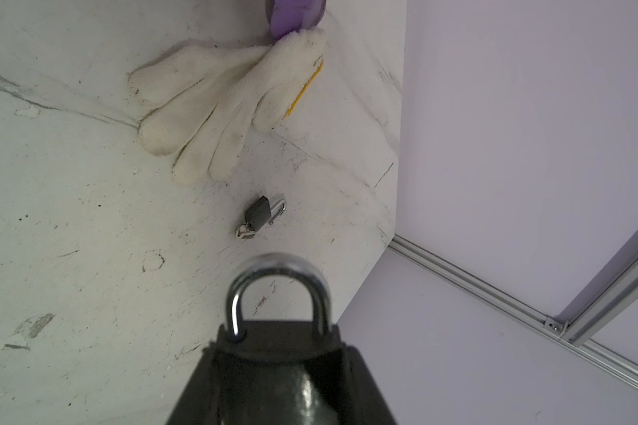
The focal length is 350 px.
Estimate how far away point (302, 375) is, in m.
0.082
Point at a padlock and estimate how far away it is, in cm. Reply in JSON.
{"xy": [279, 360], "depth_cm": 8.2}
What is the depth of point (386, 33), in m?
0.459
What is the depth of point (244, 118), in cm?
30.7
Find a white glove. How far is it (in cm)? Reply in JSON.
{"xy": [214, 89], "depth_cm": 26.2}
